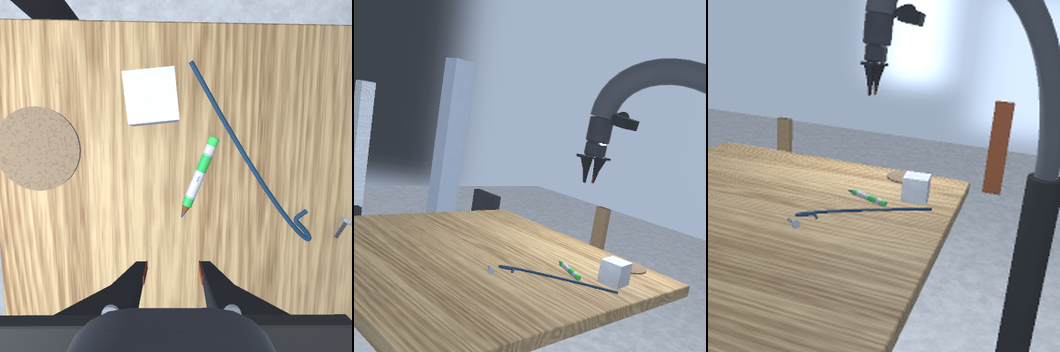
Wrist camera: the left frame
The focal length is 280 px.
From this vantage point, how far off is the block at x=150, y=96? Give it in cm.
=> Close to 28.4 centimetres.
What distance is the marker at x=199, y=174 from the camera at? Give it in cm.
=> It's roughly 33.7 centimetres from the lens.
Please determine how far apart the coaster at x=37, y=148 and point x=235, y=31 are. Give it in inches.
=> My estimate is 10.6 inches.
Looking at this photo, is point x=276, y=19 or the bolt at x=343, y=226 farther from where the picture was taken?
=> It's point x=276, y=19.
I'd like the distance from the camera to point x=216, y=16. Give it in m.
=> Around 1.096 metres.
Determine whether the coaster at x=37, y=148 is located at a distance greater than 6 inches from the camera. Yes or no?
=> yes
